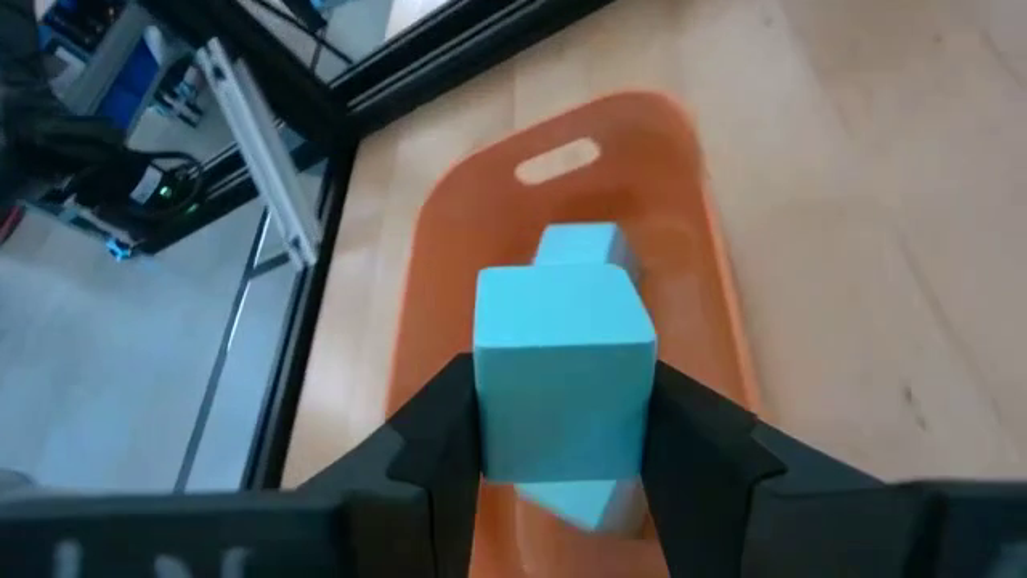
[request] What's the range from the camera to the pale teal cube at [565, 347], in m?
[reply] Approximately 0.082 metres.
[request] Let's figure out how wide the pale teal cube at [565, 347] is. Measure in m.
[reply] Looks like 0.029 metres.
